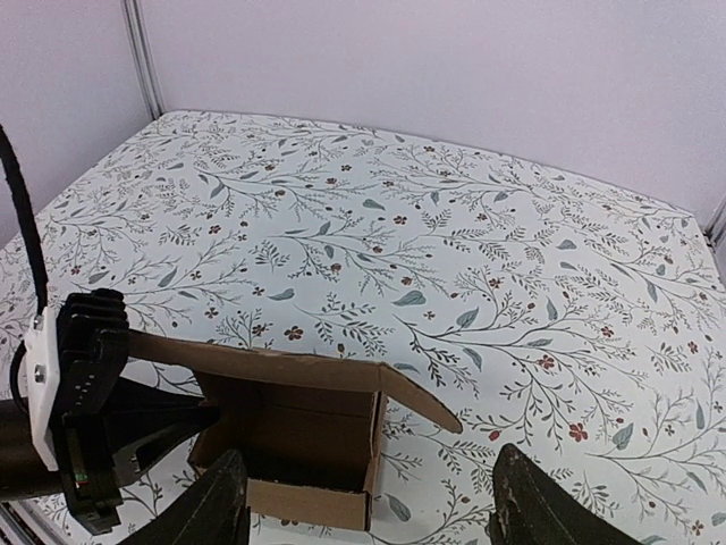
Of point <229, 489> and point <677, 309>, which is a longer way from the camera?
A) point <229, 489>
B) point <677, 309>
B) point <677, 309>
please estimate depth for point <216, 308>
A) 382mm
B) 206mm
A) 382mm
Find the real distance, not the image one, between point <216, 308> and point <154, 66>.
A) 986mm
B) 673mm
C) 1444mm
B) 673mm
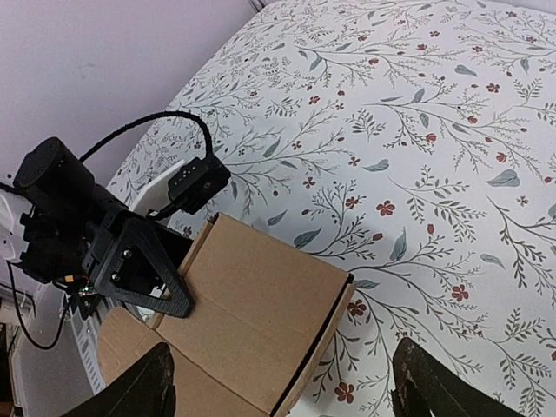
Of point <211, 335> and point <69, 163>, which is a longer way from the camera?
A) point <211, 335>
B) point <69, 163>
B) point <69, 163>
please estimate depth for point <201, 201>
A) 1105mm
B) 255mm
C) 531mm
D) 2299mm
B) 255mm
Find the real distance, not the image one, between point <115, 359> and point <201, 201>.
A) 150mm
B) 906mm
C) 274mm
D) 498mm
A) 150mm
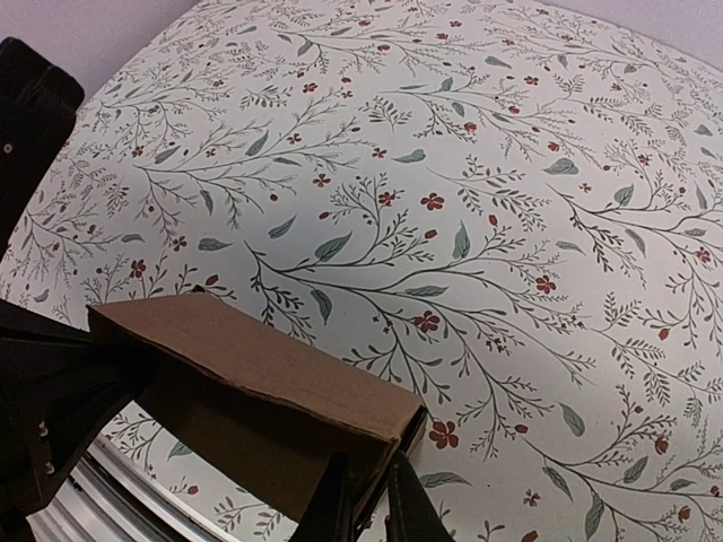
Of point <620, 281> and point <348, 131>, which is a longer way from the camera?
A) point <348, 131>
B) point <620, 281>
A) point <348, 131>
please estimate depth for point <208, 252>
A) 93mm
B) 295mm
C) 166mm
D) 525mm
B) 295mm
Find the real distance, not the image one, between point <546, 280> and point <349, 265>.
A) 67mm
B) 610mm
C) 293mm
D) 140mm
D) 140mm
